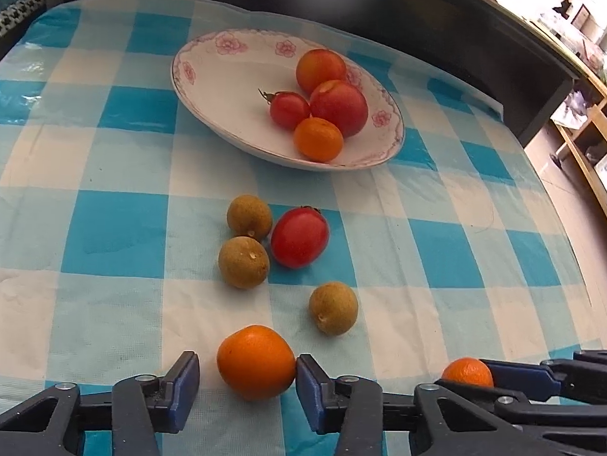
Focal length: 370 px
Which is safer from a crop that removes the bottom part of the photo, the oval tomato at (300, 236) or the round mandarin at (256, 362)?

The oval tomato

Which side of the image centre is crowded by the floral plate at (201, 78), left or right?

Left

